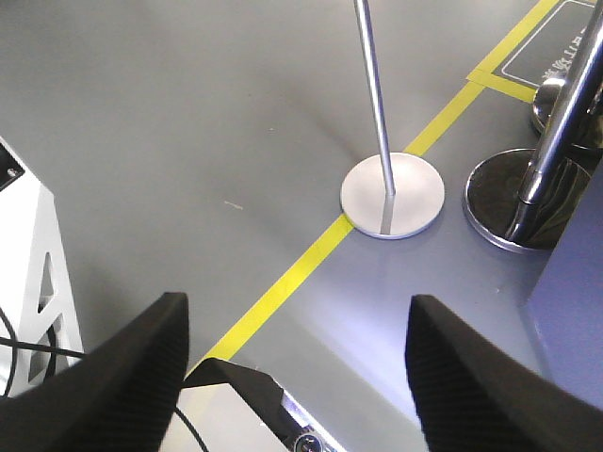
- estimated 3D distance, the point at (x=472, y=37) to the grey floor at (x=171, y=123): 108.3 centimetres
- distance between the point at (x=525, y=424) and the point at (x=458, y=422): 2.6 centimetres
- sensor-to-point at (x=458, y=422) distance: 8.9 centimetres
- 3D distance between the point at (x=431, y=182) and the point at (x=351, y=403): 58.9 centimetres
- the point at (x=351, y=403)/the grey floor at (x=171, y=123) closer to camera: the point at (x=351, y=403)
